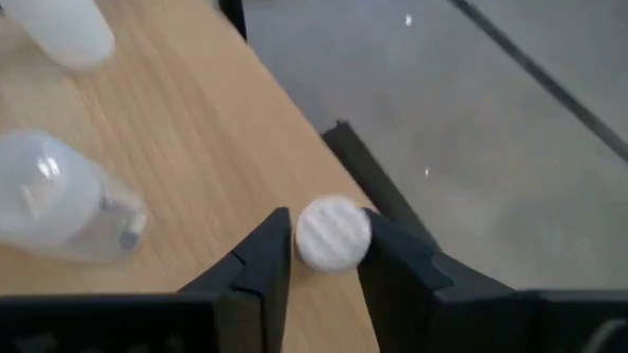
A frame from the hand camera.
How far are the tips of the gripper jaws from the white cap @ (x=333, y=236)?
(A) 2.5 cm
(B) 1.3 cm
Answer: A
